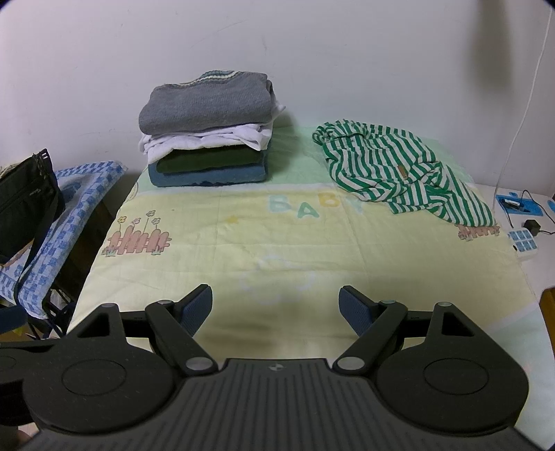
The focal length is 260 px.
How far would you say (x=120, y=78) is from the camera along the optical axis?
477mm

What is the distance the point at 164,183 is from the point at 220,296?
262 mm

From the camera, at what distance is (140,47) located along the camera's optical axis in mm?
431

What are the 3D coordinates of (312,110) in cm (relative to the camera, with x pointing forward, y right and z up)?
(58.1, 8.5, 27.7)

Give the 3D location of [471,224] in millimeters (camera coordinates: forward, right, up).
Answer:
(389, 371, -1)

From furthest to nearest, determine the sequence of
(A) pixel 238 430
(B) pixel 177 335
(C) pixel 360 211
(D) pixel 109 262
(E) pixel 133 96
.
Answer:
1. (E) pixel 133 96
2. (C) pixel 360 211
3. (D) pixel 109 262
4. (B) pixel 177 335
5. (A) pixel 238 430

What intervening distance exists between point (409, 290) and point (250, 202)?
292 mm

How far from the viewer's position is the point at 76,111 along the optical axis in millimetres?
514

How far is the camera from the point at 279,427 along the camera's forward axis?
0.113 ft

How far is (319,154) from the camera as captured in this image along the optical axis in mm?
544

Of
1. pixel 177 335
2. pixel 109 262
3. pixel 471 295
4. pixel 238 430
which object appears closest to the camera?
pixel 238 430

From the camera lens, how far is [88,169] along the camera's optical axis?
1.832ft

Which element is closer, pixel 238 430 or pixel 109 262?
pixel 238 430

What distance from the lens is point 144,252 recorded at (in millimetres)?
360

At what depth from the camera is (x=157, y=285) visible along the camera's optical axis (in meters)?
0.322

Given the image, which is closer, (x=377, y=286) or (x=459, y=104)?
(x=377, y=286)

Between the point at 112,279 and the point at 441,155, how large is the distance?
75.5 cm

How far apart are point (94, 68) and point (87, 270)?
53.4 centimetres

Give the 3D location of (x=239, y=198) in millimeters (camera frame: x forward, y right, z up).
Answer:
(445, -66, 44)

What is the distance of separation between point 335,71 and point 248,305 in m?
0.522

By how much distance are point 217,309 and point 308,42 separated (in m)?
0.547

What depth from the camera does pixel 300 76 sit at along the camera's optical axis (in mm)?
518

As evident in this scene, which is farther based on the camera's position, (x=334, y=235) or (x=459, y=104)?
(x=459, y=104)
